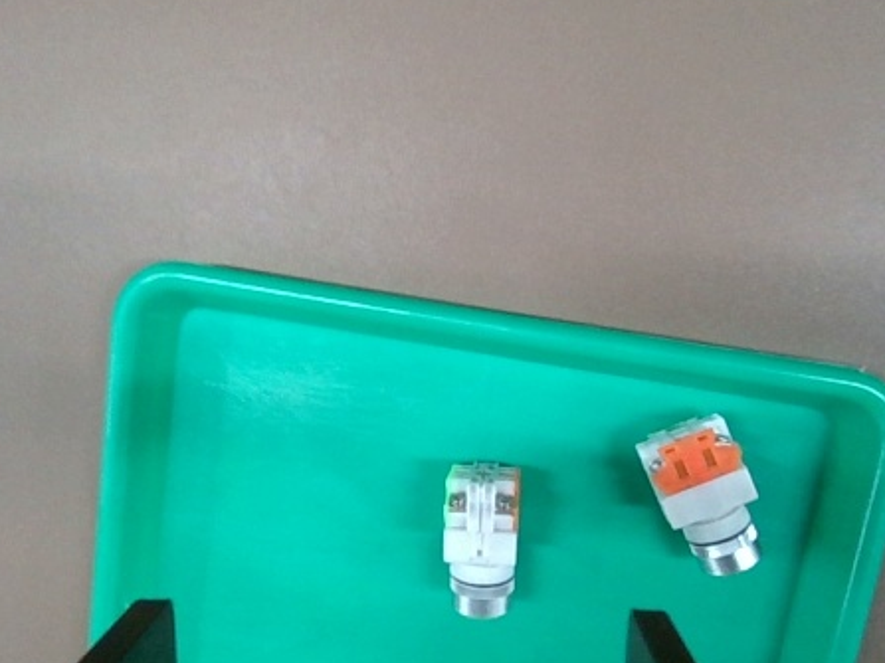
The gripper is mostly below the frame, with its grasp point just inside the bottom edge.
The gripper's remaining advance to be level with the green tray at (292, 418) is 19.3 cm.
In the end effector's frame, the green tray's up/down displacement from the approach line is 2.0 cm up.
In the photo, the green tray is found to the left of the gripper.
